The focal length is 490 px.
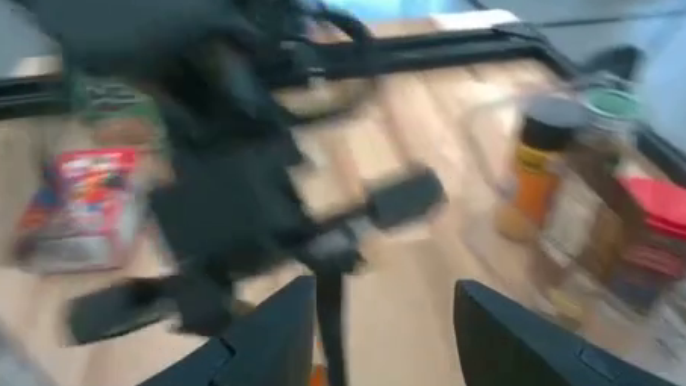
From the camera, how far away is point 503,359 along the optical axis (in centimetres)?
7.9

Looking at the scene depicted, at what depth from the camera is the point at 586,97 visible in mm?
379

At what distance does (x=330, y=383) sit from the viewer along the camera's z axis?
23.7cm

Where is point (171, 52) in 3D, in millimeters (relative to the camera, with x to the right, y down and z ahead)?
(-59, -49, 173)

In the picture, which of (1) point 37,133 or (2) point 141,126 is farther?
(1) point 37,133

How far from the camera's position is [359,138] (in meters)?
0.55

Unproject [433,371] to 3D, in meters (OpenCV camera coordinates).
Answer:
(0.062, 0.121, 0.326)

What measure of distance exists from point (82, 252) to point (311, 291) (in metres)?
0.36

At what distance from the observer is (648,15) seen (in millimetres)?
3052

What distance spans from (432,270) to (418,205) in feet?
0.56

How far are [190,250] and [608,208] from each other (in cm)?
23.3

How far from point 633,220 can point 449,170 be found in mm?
244

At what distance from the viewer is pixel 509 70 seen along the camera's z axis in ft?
2.18

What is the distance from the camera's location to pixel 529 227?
1.303 ft

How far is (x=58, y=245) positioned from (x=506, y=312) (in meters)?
0.40

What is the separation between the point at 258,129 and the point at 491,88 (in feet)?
1.62

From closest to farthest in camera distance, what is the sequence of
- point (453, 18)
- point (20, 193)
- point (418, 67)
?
1. point (20, 193)
2. point (418, 67)
3. point (453, 18)

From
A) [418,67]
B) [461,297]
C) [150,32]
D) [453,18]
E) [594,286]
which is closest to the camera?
[461,297]

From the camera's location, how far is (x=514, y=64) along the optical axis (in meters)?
0.68

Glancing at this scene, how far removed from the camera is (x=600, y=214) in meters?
0.29

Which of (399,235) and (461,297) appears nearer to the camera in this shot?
(461,297)

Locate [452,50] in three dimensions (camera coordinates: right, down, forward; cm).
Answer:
(15.0, -19.5, 67.9)

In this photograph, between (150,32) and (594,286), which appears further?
(594,286)
